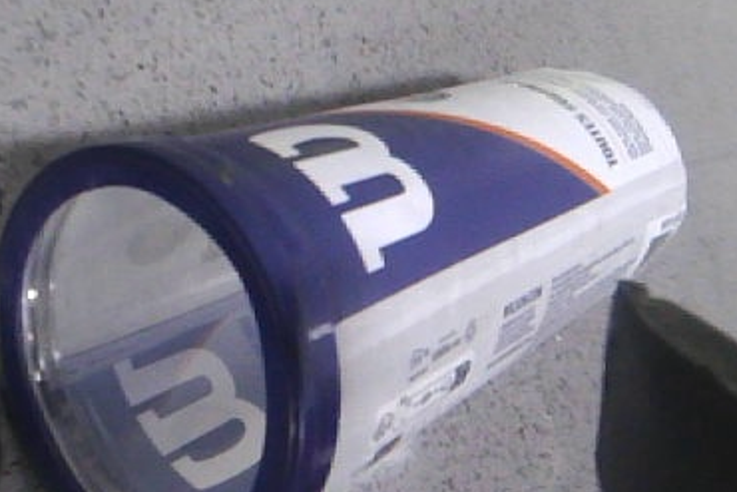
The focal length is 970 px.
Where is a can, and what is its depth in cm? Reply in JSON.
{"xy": [230, 313], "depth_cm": 21.7}
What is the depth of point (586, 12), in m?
0.468
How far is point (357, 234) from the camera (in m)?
0.169
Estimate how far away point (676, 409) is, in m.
0.090
